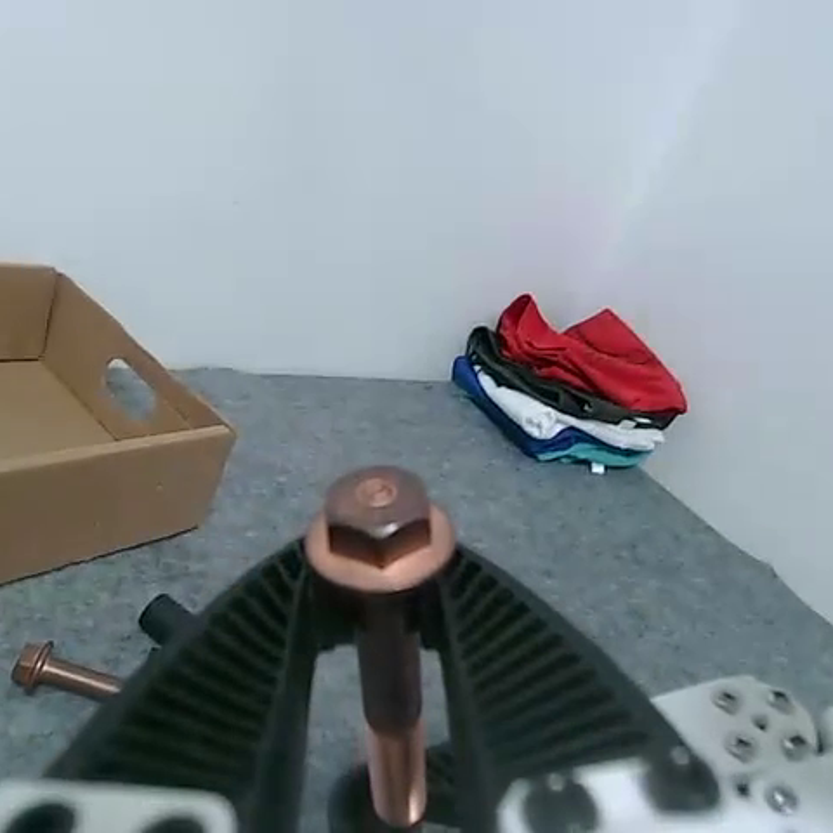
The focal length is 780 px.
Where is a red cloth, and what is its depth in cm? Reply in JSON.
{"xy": [597, 356], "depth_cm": 76.4}
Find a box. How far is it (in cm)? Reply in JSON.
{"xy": [13, 467], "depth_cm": 31.5}
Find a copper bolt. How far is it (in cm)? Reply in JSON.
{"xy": [35, 669], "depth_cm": 30.4}
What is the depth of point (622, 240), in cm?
81.0
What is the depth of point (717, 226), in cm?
73.5
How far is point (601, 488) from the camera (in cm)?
71.2
